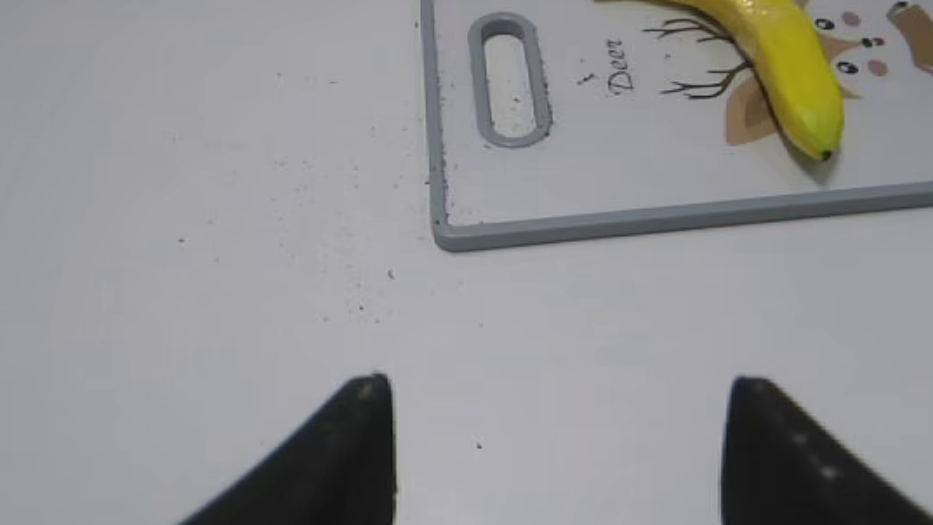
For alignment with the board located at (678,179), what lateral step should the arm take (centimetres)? right 6.5
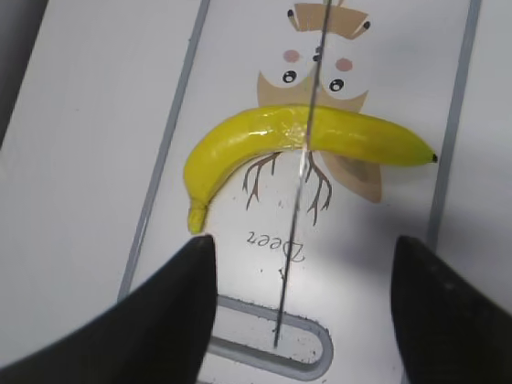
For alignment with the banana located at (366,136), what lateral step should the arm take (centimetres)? right 4.5
